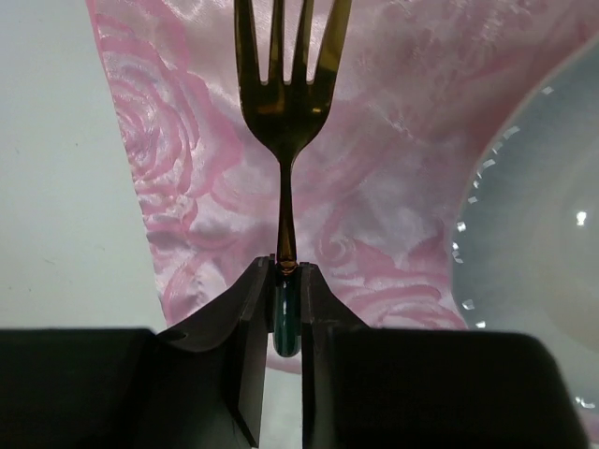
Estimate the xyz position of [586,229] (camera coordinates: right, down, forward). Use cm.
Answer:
(13.2, 0.1, 16.8)

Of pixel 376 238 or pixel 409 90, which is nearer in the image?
pixel 409 90

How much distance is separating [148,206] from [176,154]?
45 mm

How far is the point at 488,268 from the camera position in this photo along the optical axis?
0.158 meters

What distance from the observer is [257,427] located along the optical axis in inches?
4.43

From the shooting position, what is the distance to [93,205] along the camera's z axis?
246 millimetres

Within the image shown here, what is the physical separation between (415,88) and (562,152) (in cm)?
6.2

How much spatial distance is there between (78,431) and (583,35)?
0.177 m

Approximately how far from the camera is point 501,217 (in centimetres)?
14.4

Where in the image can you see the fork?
[285, 123]

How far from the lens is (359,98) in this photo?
16.1 centimetres

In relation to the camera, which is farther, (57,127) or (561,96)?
(57,127)

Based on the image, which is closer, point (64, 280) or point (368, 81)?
point (368, 81)

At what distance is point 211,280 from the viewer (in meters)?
0.249

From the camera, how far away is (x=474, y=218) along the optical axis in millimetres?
143

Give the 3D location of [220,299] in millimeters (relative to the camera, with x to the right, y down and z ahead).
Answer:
(-22, 20, 101)

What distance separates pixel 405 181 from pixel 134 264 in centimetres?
20.1

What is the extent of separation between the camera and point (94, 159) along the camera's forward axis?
223mm
